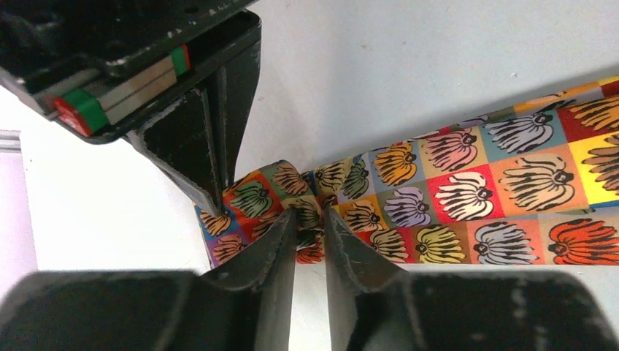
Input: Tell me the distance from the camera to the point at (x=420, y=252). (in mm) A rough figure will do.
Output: 131 millimeters
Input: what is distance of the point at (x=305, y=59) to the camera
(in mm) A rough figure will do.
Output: 175 millimeters
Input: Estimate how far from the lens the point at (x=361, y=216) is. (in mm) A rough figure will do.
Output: 142 millimeters
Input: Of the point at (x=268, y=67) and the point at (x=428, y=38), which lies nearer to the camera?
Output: the point at (x=428, y=38)
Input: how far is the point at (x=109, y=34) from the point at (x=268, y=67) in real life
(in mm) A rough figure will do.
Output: 132 millimeters
